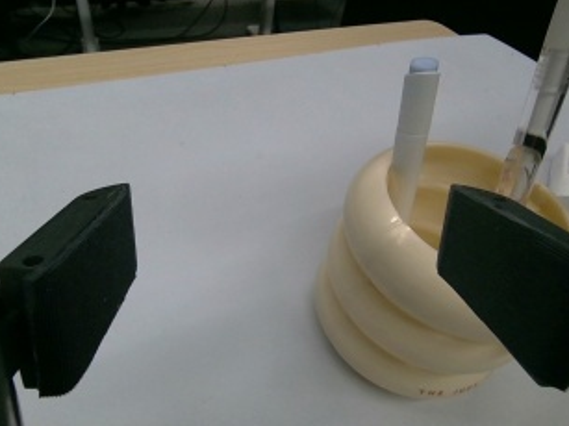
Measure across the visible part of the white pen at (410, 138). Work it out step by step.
True size ≈ 1.2 cm
Edge pixels: (395, 135), (426, 141)
Size in the image = √((426 − 395)² + (141 − 135)²) = 32 px
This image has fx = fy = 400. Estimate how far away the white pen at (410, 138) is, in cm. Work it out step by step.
Depth = focal length × true size / size in the image = 400 × 1.2 / 32 = 15.0 cm
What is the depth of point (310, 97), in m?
0.394
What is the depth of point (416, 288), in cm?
15.0
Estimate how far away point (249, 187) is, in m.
0.300
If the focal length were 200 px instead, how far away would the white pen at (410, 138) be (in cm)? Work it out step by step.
Depth = focal length × true size / size in the image = 200 × 1.2 / 32 = 7.5 cm
